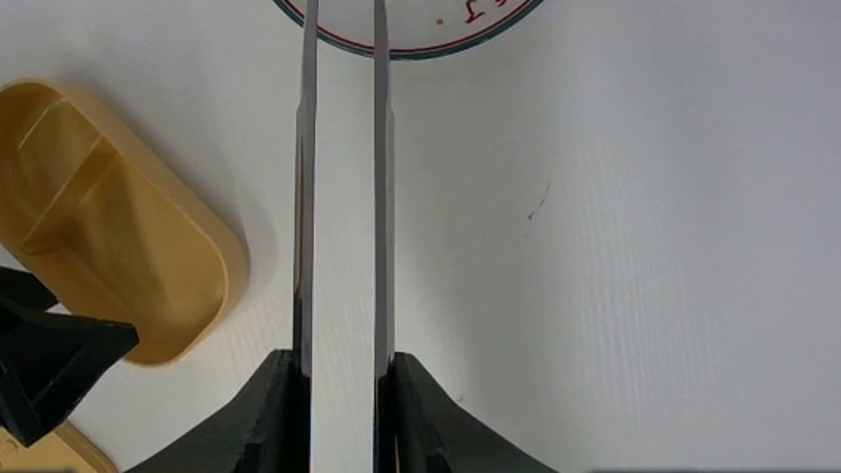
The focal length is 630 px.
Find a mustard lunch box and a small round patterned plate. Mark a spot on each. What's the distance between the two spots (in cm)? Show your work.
Mustard lunch box: pixel (97, 236), depth ≈ 41.4 cm
Small round patterned plate: pixel (504, 5), depth ≈ 32.7 cm
Gap in the image plane ≈ 27.5 cm
Depth gap = 41.4 - 32.7 = 8.7 cm
Distance = √(gap in the image plane² + depth gap²) = √(27.5² + 8.7²) = 28.8 cm
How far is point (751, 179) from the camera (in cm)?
33.7
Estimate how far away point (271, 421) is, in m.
0.099
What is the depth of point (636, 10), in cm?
33.0
